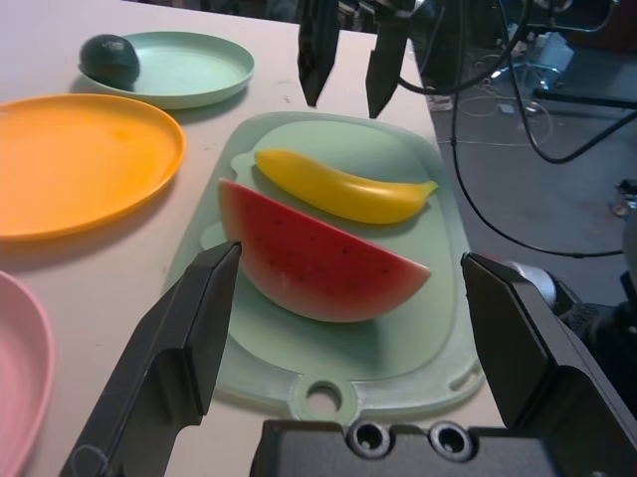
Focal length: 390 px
- What depth does the camera see the spot at [27, 204] at in centimetres?
= 29.3
- What depth does the camera see the spot at [104, 321] at in centimetres?
= 23.5
- What depth does the camera see the watermelon at pixel [318, 263] at in centimetres?
= 22.1
